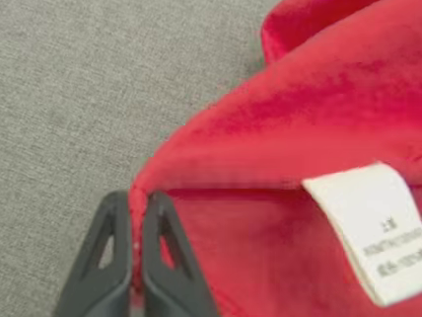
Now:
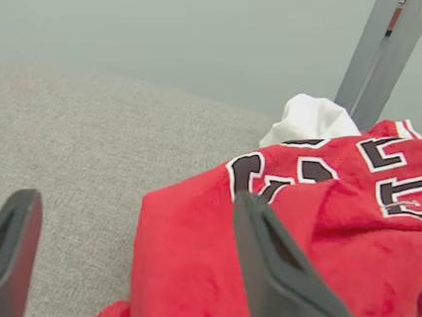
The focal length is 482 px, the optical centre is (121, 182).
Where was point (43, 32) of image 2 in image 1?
out of view
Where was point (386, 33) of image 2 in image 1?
out of view
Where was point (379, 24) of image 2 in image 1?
out of view
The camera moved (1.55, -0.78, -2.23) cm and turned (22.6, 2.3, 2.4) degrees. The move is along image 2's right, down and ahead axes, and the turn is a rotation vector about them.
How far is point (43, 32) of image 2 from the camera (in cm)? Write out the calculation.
Match in image 1: out of view, so can't triangulate
Depth ≈ 82.3 cm
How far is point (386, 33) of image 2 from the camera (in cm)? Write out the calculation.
Match in image 1: out of view, so can't triangulate
Depth ≈ 70.0 cm
